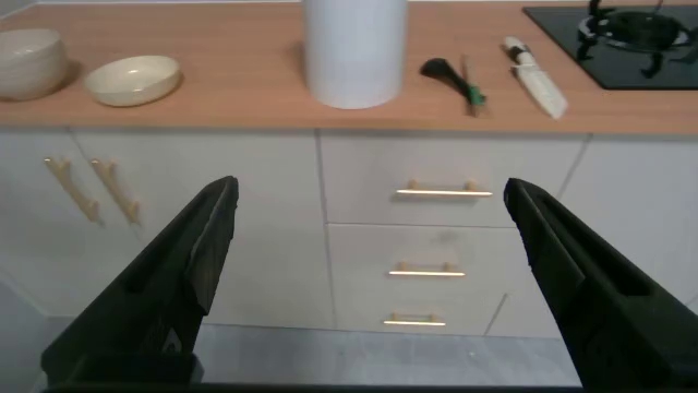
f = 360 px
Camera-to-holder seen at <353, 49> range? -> about 41.9 cm
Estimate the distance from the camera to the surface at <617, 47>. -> about 59.5 cm
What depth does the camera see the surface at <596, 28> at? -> about 64.2 cm
